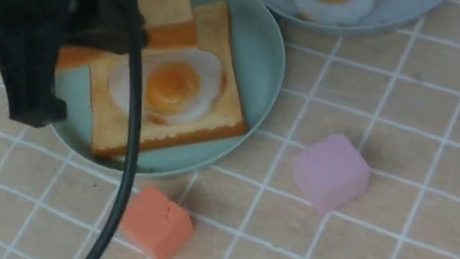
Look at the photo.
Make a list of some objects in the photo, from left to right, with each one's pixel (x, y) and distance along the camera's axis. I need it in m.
- fried egg: [181, 87], 0.461 m
- bread slice: [225, 118], 0.453 m
- pink cube: [330, 173], 0.404 m

